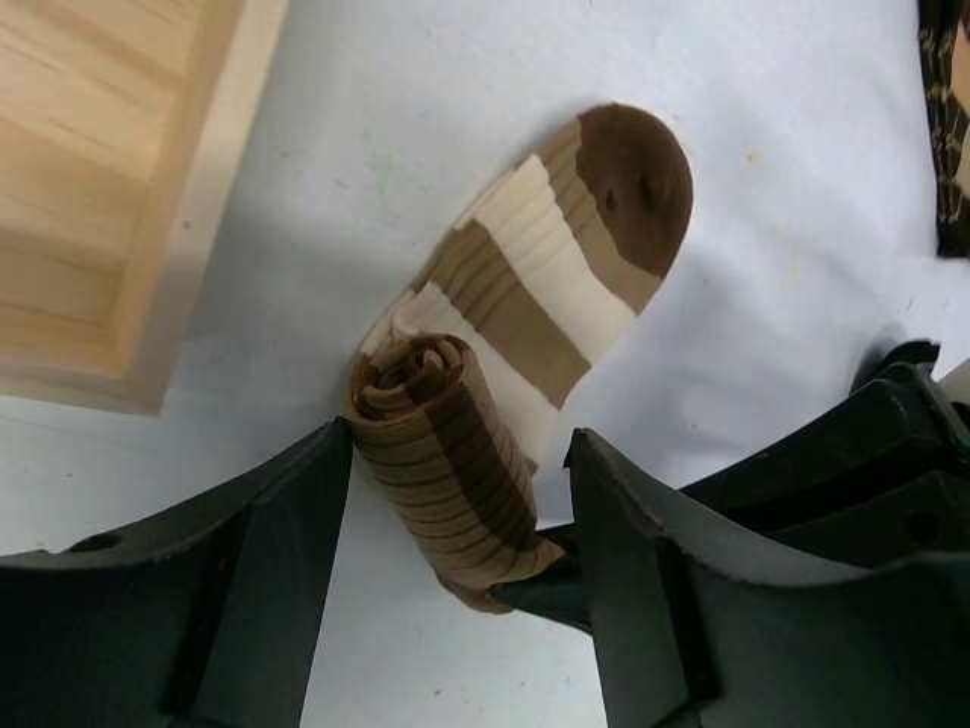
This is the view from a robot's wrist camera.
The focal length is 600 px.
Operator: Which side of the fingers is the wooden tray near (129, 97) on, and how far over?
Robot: My estimate is 7.0 cm left.
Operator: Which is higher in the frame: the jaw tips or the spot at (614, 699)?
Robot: In the frame, the jaw tips appear higher than the spot at (614, 699).
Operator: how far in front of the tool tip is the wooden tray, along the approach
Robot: Something like 4.1 cm.
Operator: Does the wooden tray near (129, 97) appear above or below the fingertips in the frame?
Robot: The wooden tray near (129, 97) appears above the fingertips in the frame.
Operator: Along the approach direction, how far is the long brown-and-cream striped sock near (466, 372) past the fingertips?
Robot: Around 1.8 cm forward.
